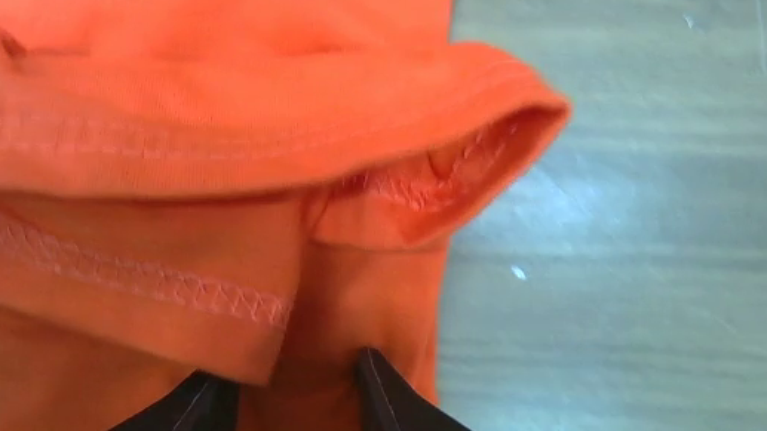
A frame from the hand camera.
How big is the sideways gap from the hand to the orange cloth @ 162,153, and which way? Use cm. Digits only. Count right as positive.
=> -2.2
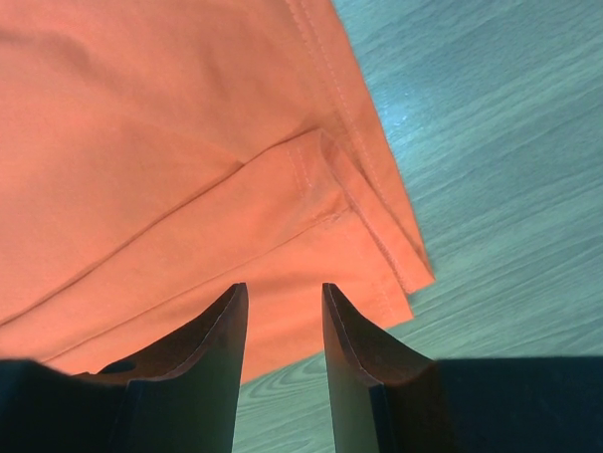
How big is the sideways gap from the hand to the orange cloth @ 178,149, and which way? Use cm. Digits only. Use signs: + is right.
=> -5.4
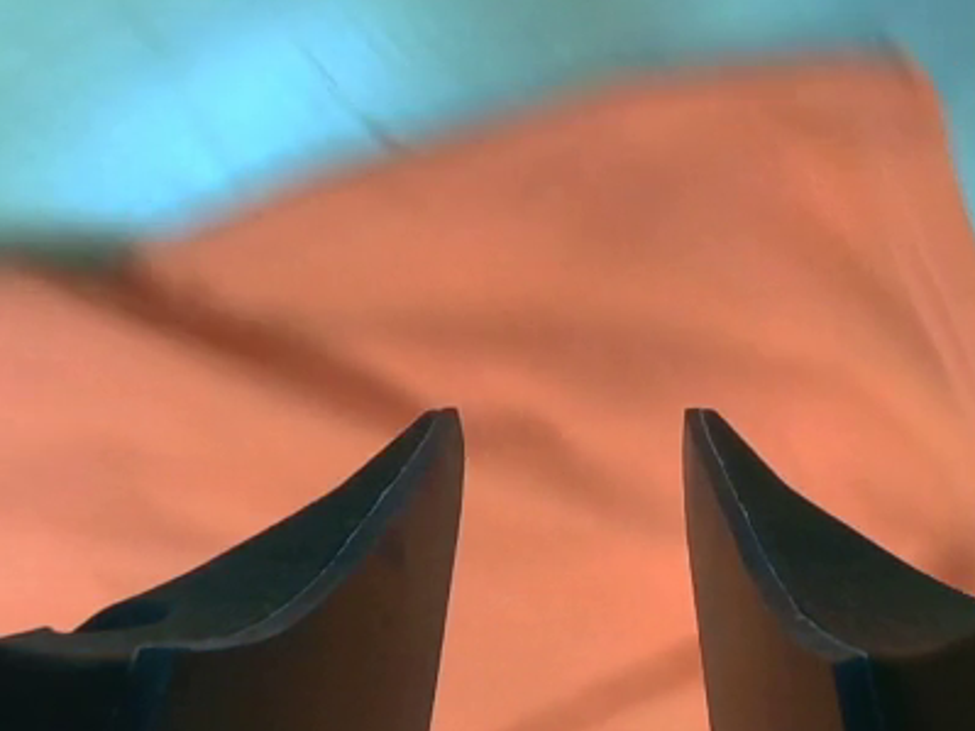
How big is the sideways gap from the hand to the orange cloth @ 744,240, and which way? Use cm. Digits only. Positive means right.
=> 3.6
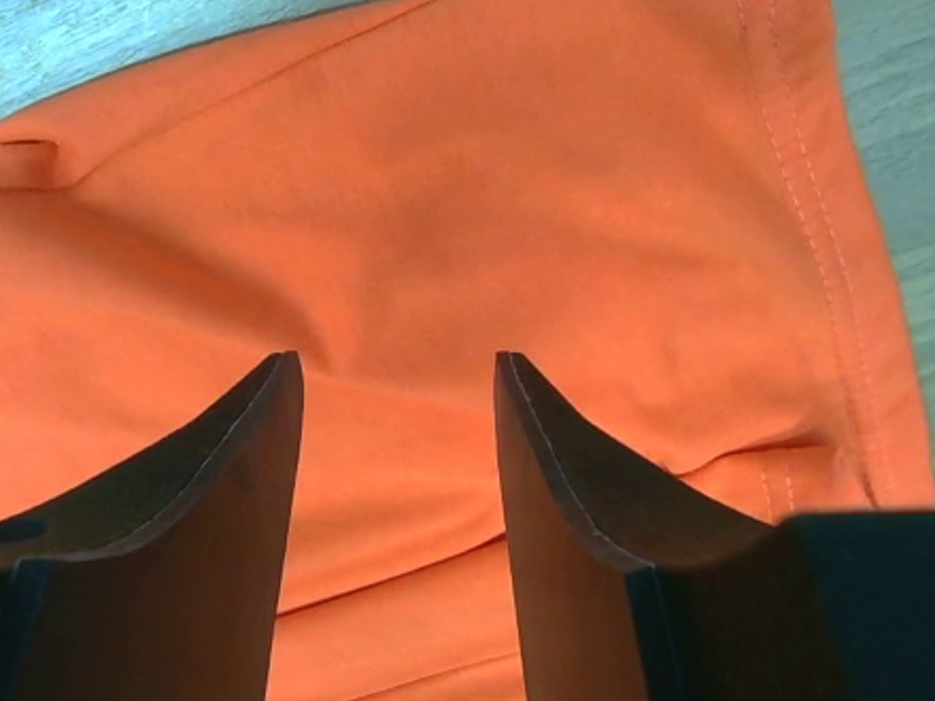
How big is the sideways gap from the hand to the orange cloth @ 585,168, and which way? Use cm. Digits only. Use signs: + is right.
=> 4.3
